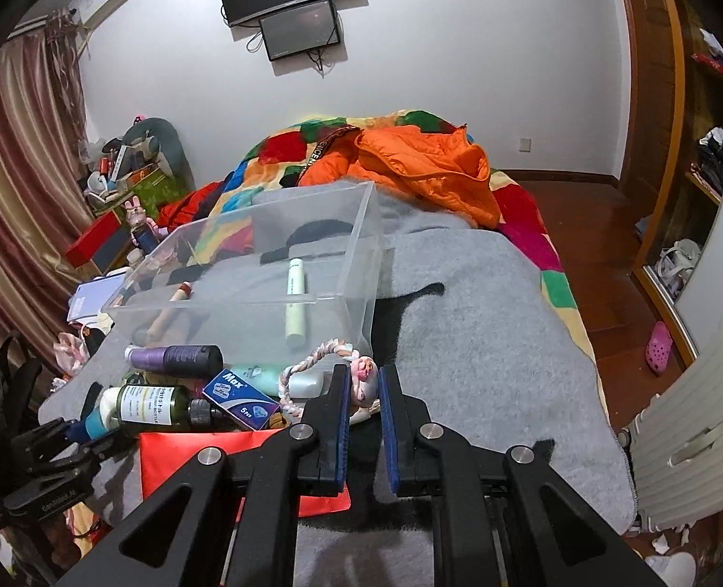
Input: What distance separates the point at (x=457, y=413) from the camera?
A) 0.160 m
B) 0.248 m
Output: A
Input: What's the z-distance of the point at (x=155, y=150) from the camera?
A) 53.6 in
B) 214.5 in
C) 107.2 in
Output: A
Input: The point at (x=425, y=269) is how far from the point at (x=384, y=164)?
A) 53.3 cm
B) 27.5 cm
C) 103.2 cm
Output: B
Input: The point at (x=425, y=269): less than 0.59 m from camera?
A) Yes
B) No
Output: A
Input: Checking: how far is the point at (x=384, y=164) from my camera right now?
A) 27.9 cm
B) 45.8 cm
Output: B
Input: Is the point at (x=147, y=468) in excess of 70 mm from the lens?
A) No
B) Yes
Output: B
